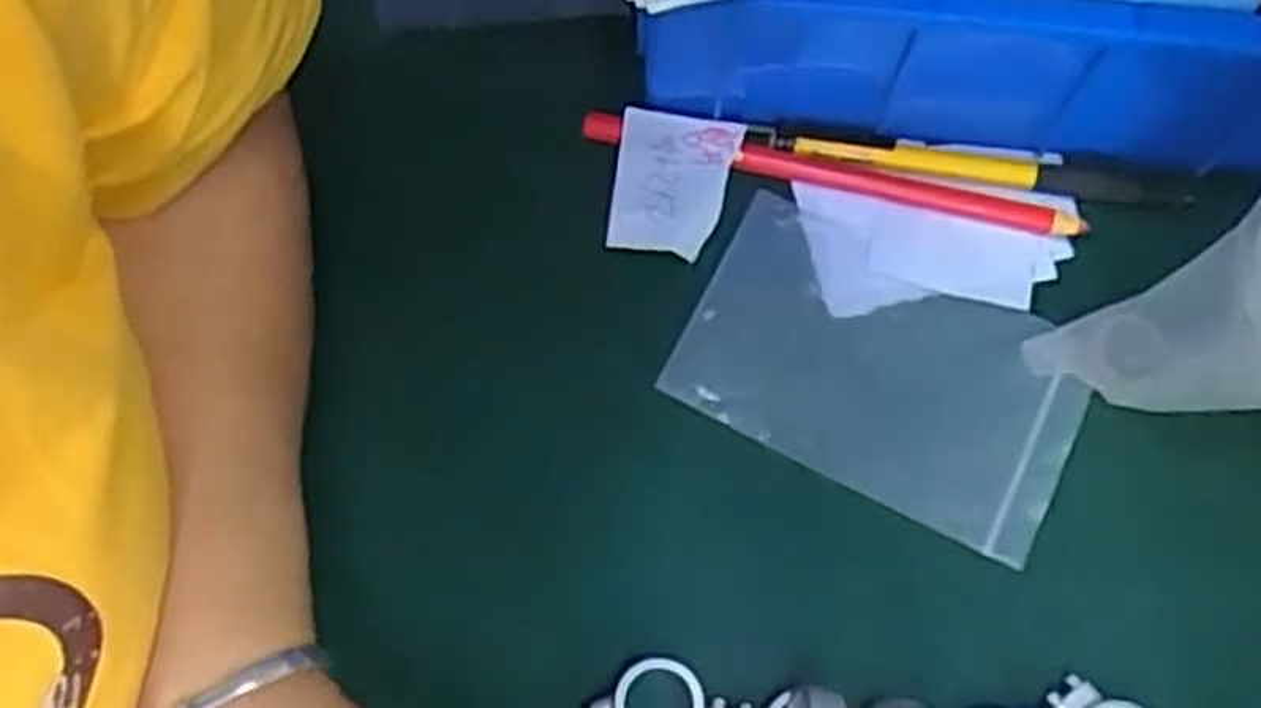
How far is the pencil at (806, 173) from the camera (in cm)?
39.2
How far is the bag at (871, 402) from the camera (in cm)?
37.2
